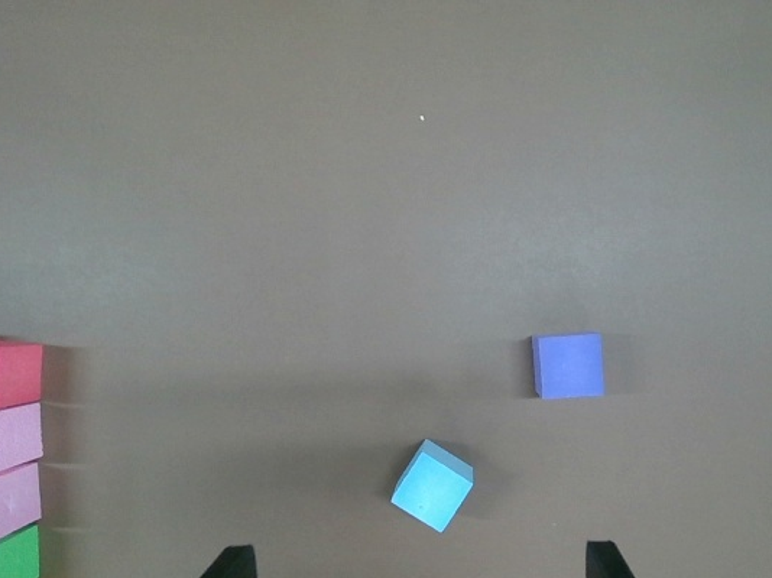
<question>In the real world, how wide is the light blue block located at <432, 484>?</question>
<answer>Edge to edge, the light blue block located at <432, 484> spans 65 mm.</answer>
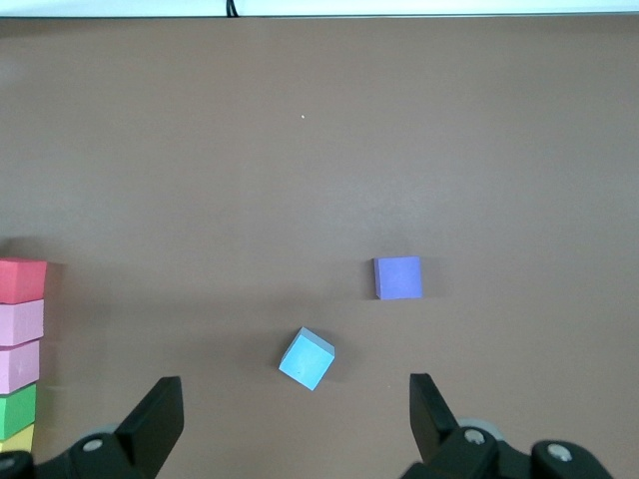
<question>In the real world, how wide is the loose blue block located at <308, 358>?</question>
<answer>Edge to edge, the loose blue block located at <308, 358> spans 65 mm.</answer>
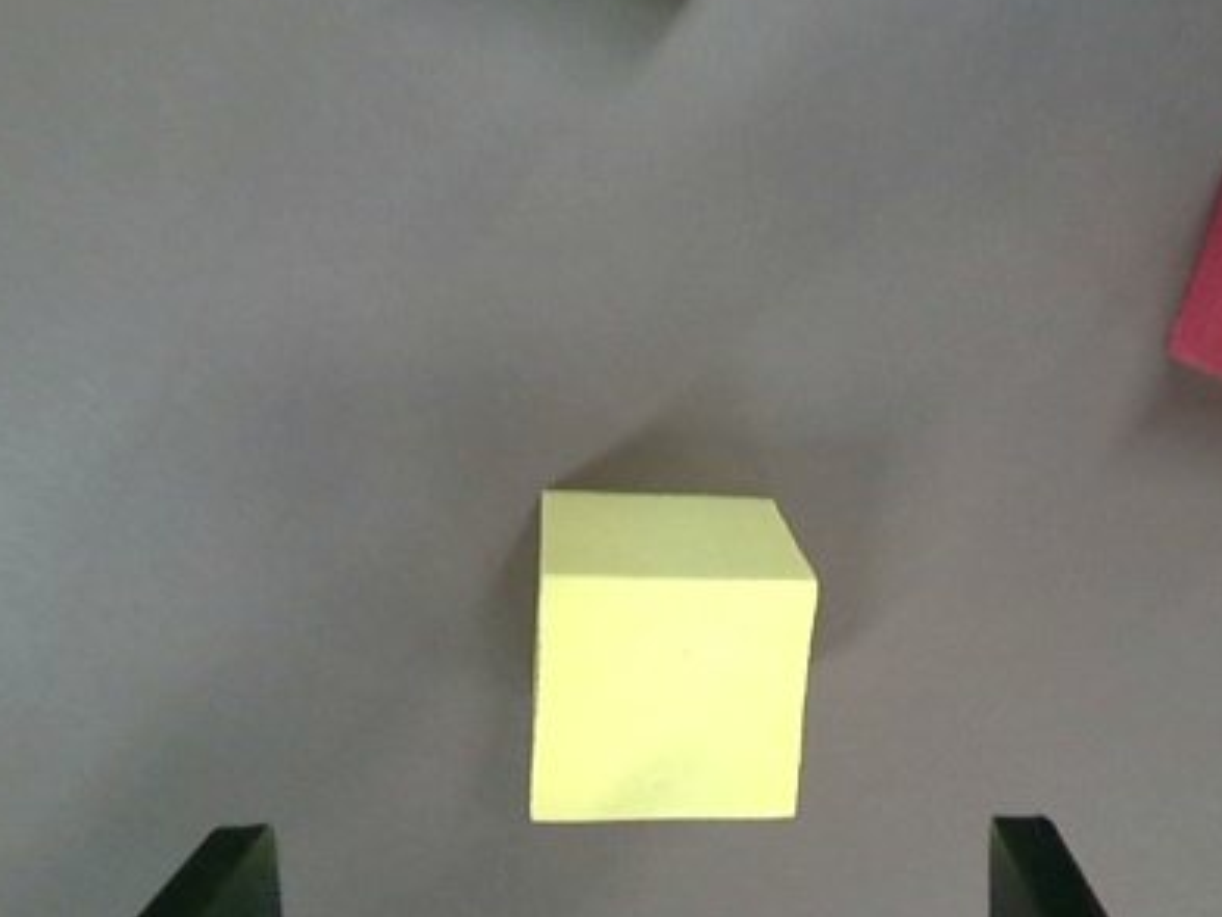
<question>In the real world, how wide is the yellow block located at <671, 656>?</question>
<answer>Edge to edge, the yellow block located at <671, 656> spans 61 mm.</answer>
